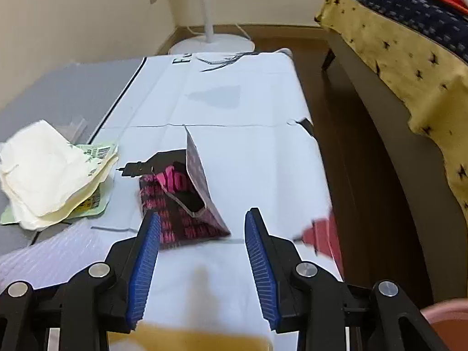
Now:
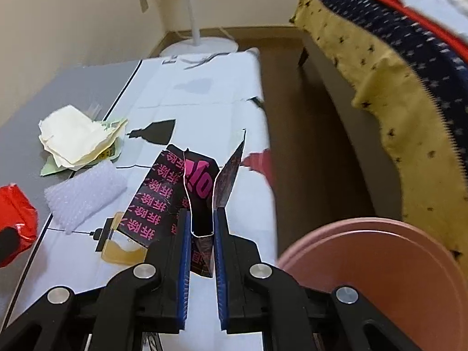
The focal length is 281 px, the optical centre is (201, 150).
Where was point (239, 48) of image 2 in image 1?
[258, 48]
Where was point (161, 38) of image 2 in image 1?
[170, 34]
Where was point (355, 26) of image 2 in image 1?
[409, 31]
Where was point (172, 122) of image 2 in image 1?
[186, 154]
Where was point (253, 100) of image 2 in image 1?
[302, 123]
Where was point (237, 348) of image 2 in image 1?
out of view
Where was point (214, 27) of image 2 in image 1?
[230, 23]
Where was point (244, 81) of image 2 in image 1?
[284, 93]
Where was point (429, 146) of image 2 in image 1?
out of view
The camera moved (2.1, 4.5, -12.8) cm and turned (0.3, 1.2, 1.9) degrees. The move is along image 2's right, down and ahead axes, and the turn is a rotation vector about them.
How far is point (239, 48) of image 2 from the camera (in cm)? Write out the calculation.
In image 1: (258, 48)
Lens distortion: too large to triangulate
Estimated depth ≈ 141.6 cm
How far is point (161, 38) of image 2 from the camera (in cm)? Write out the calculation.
In image 1: (170, 34)
Lens distortion: too large to triangulate
Estimated depth ≈ 146.1 cm
